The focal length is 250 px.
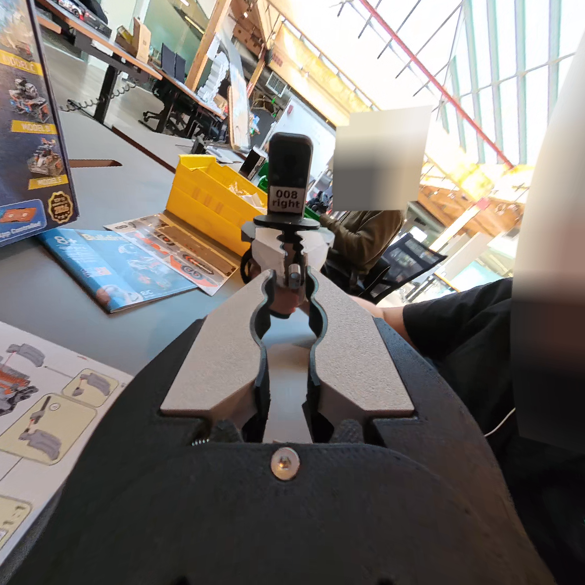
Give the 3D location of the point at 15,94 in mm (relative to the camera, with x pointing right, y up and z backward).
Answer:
(-212, 151, -188)

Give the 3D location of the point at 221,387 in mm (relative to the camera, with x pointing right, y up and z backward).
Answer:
(-20, -27, -70)

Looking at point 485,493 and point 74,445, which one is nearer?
point 485,493

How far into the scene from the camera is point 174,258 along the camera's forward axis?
361 millimetres

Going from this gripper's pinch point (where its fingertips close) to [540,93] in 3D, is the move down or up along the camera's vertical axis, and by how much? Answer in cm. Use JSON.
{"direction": "up", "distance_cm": 365.0}

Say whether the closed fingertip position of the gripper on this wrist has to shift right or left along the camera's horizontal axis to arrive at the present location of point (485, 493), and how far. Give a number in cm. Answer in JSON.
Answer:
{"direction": "right", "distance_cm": 3.9}

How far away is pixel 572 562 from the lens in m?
0.19

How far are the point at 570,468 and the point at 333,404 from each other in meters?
0.31

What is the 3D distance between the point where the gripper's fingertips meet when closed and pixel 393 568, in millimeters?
129

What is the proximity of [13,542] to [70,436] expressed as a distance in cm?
4.9

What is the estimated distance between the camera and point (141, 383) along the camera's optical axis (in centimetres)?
7.1

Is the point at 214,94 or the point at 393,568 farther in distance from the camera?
the point at 214,94

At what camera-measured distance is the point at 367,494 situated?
4.6 cm

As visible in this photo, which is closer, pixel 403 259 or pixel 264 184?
pixel 264 184

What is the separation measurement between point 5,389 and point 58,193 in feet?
0.61

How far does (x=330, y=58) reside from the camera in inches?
196.23

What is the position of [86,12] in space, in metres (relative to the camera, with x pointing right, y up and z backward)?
(-1.462, 1.985, -1.739)

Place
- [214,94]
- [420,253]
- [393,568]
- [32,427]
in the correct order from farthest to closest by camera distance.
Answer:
[214,94] > [420,253] > [32,427] > [393,568]

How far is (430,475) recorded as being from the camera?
48 millimetres

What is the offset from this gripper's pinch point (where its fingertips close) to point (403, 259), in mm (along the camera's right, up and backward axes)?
(636, 175, -1253)

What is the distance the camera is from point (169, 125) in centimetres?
413.6

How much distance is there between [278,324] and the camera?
0.41m

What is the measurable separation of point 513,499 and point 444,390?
29.8cm

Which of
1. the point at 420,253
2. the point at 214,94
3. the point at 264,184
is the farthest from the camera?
the point at 214,94

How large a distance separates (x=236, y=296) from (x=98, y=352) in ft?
0.57

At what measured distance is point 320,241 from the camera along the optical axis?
209 millimetres

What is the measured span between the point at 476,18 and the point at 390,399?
768.9cm
